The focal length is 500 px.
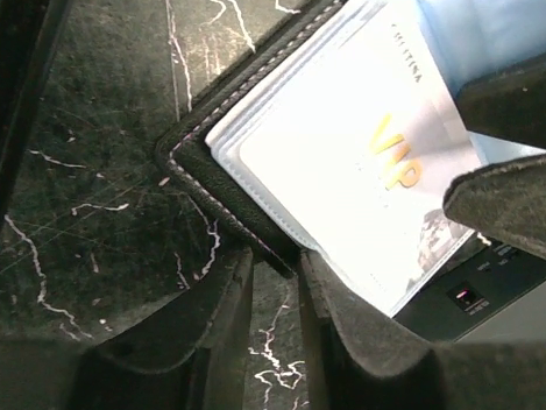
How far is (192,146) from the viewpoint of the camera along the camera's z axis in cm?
12.4

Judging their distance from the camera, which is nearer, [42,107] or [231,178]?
[42,107]

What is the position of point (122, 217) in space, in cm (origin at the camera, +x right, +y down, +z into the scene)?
(-3.8, 0.3, 12.9)

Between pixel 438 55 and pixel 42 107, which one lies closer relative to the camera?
pixel 42 107

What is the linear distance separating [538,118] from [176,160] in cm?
9.9

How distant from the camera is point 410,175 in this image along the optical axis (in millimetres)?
145

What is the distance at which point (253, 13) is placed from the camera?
115 millimetres

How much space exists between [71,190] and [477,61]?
0.112 meters

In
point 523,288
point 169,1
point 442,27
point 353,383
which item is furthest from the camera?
point 523,288

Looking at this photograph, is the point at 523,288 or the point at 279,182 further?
the point at 523,288

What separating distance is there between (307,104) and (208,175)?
0.102 feet

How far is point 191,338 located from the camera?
0.264ft

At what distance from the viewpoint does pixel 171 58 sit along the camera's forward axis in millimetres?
113

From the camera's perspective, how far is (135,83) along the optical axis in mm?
113

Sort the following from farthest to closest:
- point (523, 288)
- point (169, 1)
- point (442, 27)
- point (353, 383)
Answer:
point (523, 288)
point (442, 27)
point (169, 1)
point (353, 383)

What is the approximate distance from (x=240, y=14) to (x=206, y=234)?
0.060m

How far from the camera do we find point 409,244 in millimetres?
158

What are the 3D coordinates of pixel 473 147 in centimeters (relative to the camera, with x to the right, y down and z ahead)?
(6.0, -1.7, 14.9)

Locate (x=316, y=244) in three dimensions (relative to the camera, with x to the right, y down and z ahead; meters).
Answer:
(0.012, 0.011, 0.146)

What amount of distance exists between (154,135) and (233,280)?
1.55 inches

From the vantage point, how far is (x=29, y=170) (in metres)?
0.114

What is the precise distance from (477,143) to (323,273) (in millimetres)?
68

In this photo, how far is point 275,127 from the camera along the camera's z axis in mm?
124
